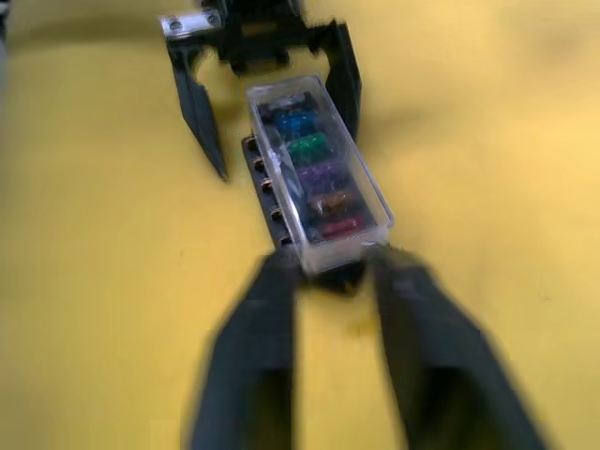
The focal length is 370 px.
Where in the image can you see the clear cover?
[319,184]

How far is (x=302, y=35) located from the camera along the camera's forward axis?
0.203 meters

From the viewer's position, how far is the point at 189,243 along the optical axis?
0.193 meters

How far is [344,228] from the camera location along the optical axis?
16.8cm

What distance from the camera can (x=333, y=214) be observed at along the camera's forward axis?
0.565 feet

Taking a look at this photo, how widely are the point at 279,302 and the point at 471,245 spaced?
0.480 ft

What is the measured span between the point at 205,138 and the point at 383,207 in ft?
0.339

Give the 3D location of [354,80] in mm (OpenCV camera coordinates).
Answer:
(32, -79, 207)

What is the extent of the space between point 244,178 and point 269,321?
152 mm

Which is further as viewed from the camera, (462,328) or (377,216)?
(377,216)

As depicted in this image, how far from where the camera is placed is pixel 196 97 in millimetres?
204

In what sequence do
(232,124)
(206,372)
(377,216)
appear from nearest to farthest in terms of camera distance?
1. (206,372)
2. (377,216)
3. (232,124)

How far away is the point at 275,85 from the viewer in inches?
7.92

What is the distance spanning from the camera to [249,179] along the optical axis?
0.212 metres

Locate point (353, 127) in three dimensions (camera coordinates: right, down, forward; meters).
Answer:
(0.031, -0.051, 0.204)

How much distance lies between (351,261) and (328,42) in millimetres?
129

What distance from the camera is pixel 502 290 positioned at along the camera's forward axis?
0.174m

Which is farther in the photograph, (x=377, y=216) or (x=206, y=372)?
(x=377, y=216)
